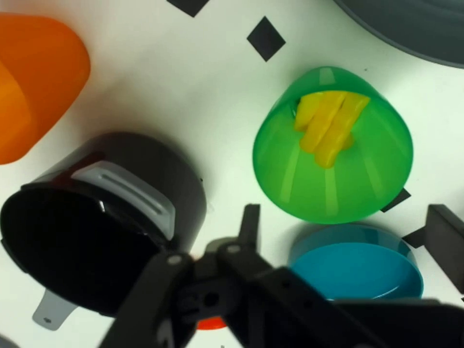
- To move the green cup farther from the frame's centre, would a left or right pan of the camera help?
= left
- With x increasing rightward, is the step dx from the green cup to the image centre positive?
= no
